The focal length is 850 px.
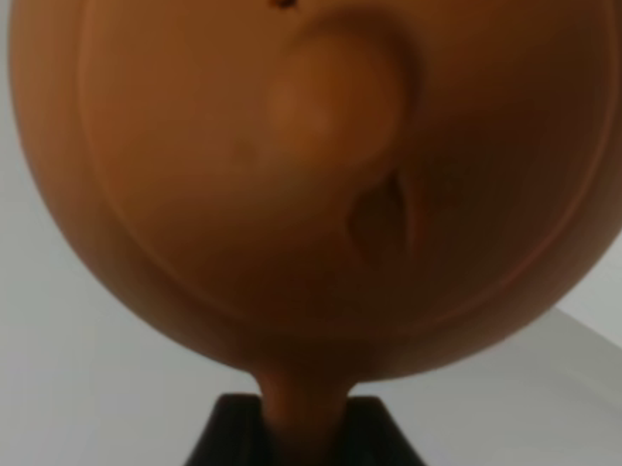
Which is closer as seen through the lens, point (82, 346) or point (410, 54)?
point (410, 54)

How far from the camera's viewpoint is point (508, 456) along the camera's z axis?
421 millimetres

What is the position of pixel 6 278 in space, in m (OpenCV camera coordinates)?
(-0.150, 0.023, 0.421)

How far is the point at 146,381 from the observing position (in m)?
0.407

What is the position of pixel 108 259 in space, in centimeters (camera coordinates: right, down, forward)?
(-2.4, 0.3, 10.3)

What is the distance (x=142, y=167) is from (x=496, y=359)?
361 mm

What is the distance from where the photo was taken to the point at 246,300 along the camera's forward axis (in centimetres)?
10.0

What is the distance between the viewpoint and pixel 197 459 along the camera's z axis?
0.326ft

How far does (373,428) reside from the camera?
10.8 cm

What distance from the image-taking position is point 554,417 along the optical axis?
42.0cm

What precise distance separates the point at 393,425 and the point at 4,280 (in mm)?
351

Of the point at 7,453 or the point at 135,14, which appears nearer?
the point at 135,14

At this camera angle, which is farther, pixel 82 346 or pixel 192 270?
pixel 82 346

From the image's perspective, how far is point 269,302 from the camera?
10.1 centimetres

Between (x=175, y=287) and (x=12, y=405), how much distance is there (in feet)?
1.102

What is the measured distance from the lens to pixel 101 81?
93 millimetres

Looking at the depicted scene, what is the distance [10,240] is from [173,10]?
14.36 inches

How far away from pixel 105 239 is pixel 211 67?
0.025 meters

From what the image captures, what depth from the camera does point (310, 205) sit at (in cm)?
9.5

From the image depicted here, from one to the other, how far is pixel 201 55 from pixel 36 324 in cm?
35.2

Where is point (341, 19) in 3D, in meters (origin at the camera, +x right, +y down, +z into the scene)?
(0.003, -0.022, 0.089)
